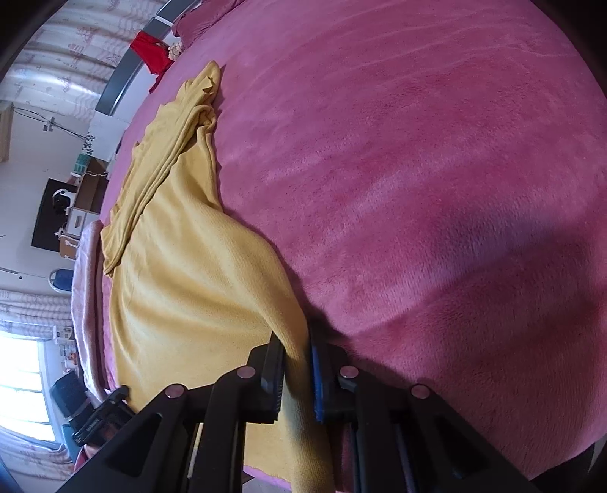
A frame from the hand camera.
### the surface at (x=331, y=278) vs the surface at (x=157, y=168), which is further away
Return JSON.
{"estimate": "surface at (x=157, y=168)"}

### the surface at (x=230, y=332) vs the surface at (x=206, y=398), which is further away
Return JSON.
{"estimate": "surface at (x=230, y=332)"}

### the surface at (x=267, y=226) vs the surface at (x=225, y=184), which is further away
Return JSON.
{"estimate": "surface at (x=225, y=184)"}

